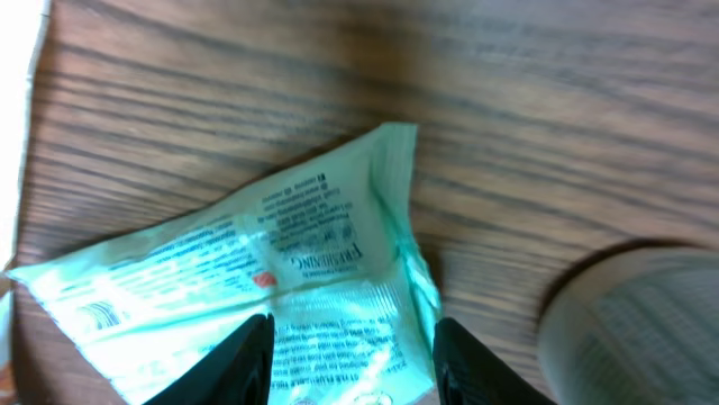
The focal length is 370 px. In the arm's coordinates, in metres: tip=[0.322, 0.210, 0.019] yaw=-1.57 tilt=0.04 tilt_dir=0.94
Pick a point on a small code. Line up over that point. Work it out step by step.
Small code: at (101, 309)
Where the gripper would land: (356, 314)
Error right in the image ≈ -0.083 m
Error up in the image ≈ -0.008 m
Image right, in the arm's axes = (cos(yaw), sin(yaw)) = (cos(-1.57), sin(-1.57)) = (0.001, -1.000)
Image up, in the arm's axes = (-sin(yaw), cos(yaw)) = (1.000, 0.001)
Move = error right * image right + error up * image up = -0.083 * (0.001, -1.000) + (-0.008) * (1.000, 0.001) = (-0.008, 0.083) m
Target = tip + move = (0.322, 0.210) + (-0.008, 0.083) = (0.314, 0.293) m
Length of the move = sqrt((-0.008)^2 + 0.083^2) = 0.083 m
Lined up before moving (within 0.02 m)? 0.083 >= 0.02, so no
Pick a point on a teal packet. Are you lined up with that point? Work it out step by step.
Teal packet: at (298, 252)
Where the gripper would land: (356, 314)
Error right in the image ≈ -0.017 m
Error up in the image ≈ 0.016 m
Image right, in the arm's axes = (cos(yaw), sin(yaw)) = (cos(-1.57), sin(-1.57)) = (0.001, -1.000)
Image up, in the arm's axes = (-sin(yaw), cos(yaw)) = (1.000, 0.001)
Move = error right * image right + error up * image up = -0.017 * (0.001, -1.000) + 0.016 * (1.000, 0.001) = (0.016, 0.017) m
Target = tip + move = (0.322, 0.210) + (0.016, 0.017) = (0.338, 0.227) m
Length of the move = sqrt(0.016^2 + 0.017^2) = 0.023 m
Lined up (within 0.02 m)? 0.023 >= 0.02, so no
